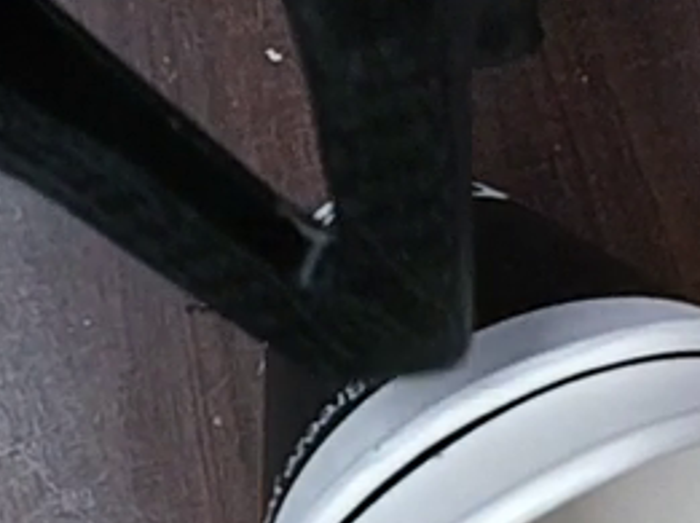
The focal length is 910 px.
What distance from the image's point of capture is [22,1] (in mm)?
66

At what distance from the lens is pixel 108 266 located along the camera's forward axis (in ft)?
0.83

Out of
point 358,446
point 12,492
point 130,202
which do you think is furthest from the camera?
point 12,492

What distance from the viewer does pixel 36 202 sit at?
0.25 meters

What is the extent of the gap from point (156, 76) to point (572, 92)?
0.12 m

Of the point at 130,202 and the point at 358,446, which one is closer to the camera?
the point at 130,202

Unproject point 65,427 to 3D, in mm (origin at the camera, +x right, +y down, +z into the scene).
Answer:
(-82, 49, 254)

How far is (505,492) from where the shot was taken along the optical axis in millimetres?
76

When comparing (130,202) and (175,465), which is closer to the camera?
(130,202)

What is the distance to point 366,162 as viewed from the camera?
0.203ft

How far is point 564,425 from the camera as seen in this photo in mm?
84

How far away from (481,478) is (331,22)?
0.05m

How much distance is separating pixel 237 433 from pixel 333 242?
19.8cm

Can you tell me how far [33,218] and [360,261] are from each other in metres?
0.20

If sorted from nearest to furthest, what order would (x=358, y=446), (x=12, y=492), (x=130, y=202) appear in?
(x=130, y=202) < (x=358, y=446) < (x=12, y=492)

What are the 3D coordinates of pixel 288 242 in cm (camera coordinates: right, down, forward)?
(-0.5, -0.2, 7.5)

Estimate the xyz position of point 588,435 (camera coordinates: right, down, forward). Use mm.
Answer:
(22, 16, 82)

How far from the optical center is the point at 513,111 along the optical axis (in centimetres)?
26.4

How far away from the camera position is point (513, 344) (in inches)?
3.90

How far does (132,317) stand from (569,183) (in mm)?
134

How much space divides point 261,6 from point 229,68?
2.1 centimetres

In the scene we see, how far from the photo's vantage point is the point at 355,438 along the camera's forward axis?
0.10 meters

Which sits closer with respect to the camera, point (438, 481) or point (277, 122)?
point (438, 481)
